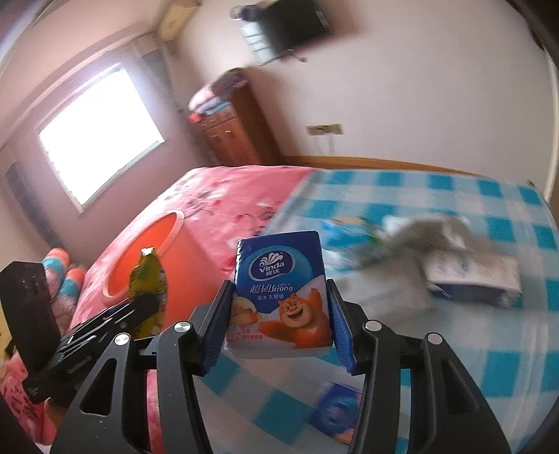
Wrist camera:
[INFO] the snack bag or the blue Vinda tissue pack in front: The blue Vinda tissue pack.
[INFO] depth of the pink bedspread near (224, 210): 83.9 cm.
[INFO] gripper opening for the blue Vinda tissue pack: 4.6 cm.
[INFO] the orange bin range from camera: 31.9 cm.
